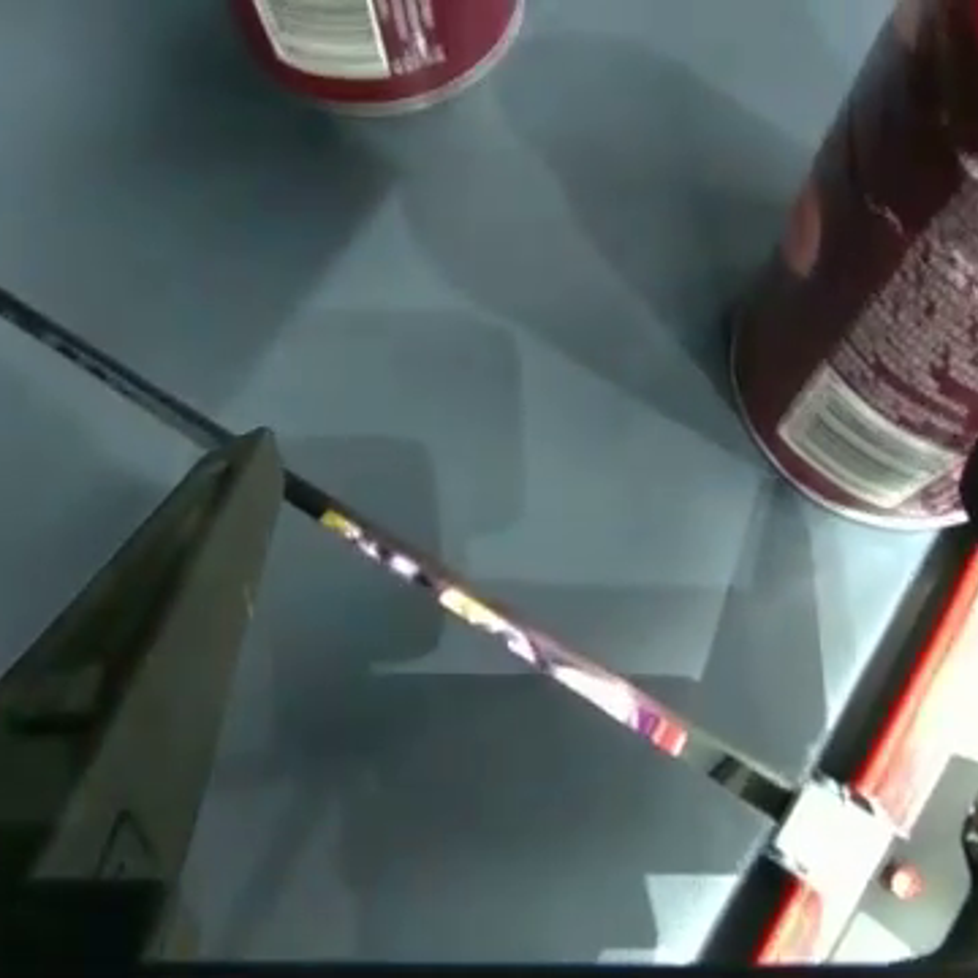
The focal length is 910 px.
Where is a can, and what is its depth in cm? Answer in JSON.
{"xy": [373, 55], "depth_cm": 18.3}
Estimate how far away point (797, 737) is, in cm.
17.2
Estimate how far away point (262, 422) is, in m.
0.191
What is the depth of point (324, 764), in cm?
17.3
